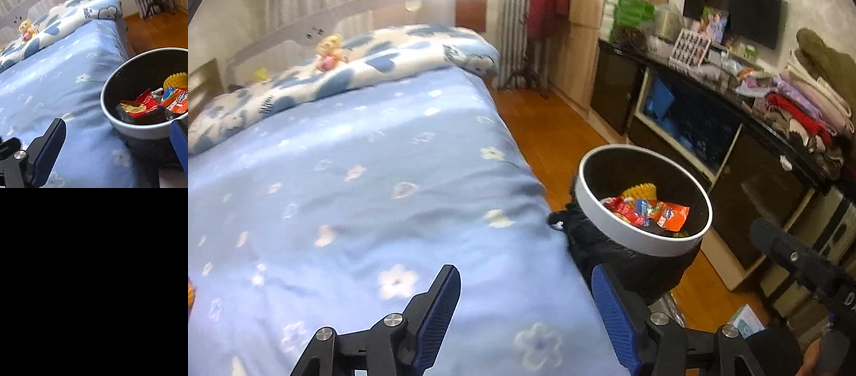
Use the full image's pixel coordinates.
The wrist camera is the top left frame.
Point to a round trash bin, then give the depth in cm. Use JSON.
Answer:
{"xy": [140, 130], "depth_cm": 21.5}

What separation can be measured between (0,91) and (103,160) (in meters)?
0.869

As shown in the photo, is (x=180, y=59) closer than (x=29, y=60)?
Yes

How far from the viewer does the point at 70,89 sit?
17.19 inches

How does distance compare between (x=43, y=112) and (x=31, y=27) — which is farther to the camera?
(x=31, y=27)

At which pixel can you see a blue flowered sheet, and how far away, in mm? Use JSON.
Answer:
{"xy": [47, 90], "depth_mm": 512}

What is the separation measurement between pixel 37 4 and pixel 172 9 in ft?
5.609

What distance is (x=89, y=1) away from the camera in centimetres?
111.1

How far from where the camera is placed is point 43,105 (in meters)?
0.445

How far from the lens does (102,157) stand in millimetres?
284

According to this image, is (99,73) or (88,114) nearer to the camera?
(88,114)

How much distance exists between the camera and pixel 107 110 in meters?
0.278

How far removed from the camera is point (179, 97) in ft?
0.830

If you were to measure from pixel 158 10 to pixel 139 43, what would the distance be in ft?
2.817

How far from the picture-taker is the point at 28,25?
1.274 m

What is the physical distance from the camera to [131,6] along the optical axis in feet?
7.096

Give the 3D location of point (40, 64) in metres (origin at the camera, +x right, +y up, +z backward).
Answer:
(-0.289, 0.154, -0.863)

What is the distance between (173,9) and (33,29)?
1753mm

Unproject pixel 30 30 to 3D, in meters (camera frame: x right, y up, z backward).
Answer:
(-0.548, 0.511, -1.267)
